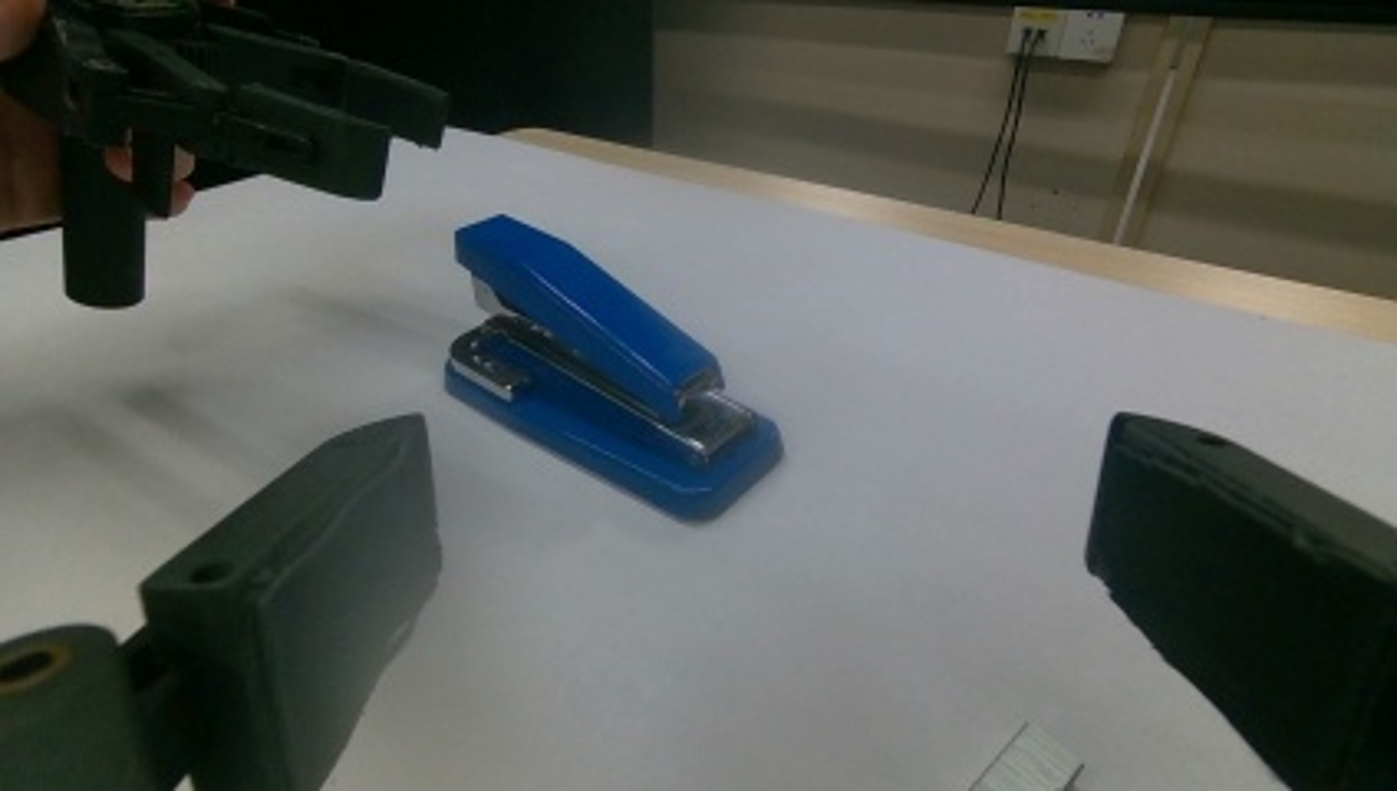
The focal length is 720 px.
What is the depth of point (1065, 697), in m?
0.167
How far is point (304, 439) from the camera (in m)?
0.254
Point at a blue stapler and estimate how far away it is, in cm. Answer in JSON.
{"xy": [574, 367], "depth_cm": 24.7}
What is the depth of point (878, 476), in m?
0.233
